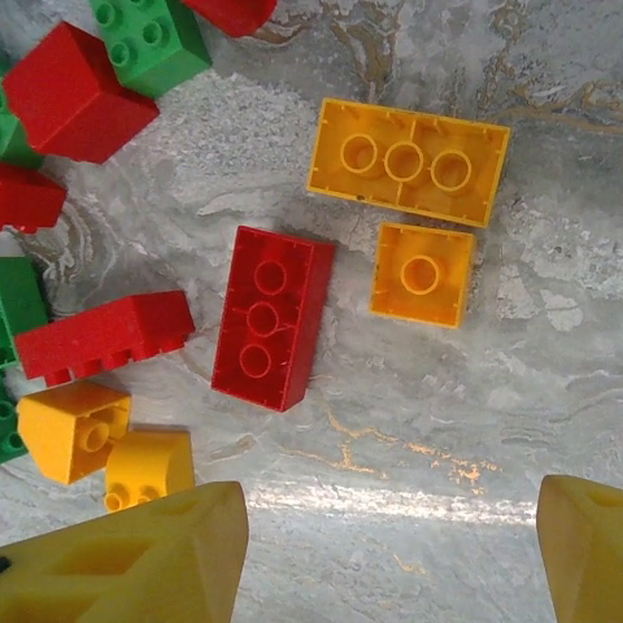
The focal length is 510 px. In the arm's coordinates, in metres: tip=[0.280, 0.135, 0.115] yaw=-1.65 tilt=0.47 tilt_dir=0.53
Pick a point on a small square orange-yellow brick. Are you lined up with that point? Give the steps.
Small square orange-yellow brick: pixel (72, 422)
Where the gripper would land: (467, 388)
Error right in the image ≈ -0.155 m
Error up in the image ≈ -0.013 m
Image right, in the arm's axes = (cos(yaw), sin(yaw)) = (cos(-1.65), sin(-1.65)) = (-0.079, -0.997)
Image up, in the arm's axes = (-sin(yaw), cos(yaw)) = (0.997, -0.079)
Move = error right × image right + error up × image up = -0.155 × (-0.079, -0.997) + (-0.013) × (0.997, -0.079) = (-0.001, 0.156) m
Target = tip + move = (0.280, 0.135) + (-0.001, 0.156) = (0.279, 0.291) m
Distance to move = √((-0.001)² + 0.156²) = 0.156 m
Lined up (within 0.02 m)? 0.156 ≥ 0.02, so no
